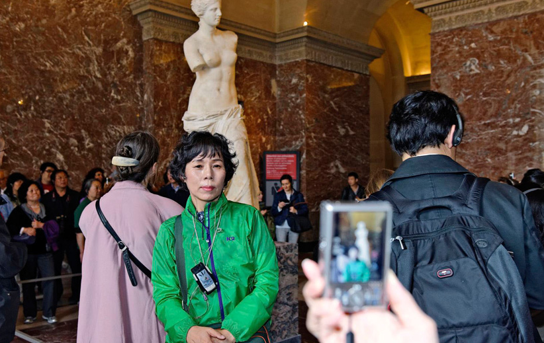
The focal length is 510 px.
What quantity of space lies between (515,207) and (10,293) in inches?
99.1

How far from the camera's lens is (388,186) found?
1780mm

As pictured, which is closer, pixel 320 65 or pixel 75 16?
pixel 75 16

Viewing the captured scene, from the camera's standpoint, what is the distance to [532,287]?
1717 mm

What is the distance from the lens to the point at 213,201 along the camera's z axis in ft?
7.48

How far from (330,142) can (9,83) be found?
6859 mm

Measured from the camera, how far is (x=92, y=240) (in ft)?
8.95

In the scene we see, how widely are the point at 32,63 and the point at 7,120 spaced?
104 cm

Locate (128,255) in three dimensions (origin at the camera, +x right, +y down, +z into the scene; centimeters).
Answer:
(-75, 44, 265)

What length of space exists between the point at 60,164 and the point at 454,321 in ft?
27.0

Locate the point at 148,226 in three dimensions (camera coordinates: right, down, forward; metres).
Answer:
(-0.66, 0.29, 2.70)

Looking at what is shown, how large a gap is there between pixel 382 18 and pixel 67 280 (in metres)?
14.0

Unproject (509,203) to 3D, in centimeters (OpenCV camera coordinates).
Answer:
(77, 10, 165)

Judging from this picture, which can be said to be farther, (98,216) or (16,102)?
(16,102)

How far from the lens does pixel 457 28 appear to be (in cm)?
829

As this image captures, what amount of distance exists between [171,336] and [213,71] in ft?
12.5

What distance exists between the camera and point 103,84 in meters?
9.20

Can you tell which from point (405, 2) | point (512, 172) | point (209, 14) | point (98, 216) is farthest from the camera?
point (405, 2)

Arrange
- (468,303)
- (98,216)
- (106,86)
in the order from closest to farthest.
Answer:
(468,303)
(98,216)
(106,86)

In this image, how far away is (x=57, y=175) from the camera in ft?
21.6

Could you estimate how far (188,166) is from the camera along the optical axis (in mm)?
2358

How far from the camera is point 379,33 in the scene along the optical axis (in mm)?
18292

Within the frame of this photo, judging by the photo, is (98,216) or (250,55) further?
(250,55)
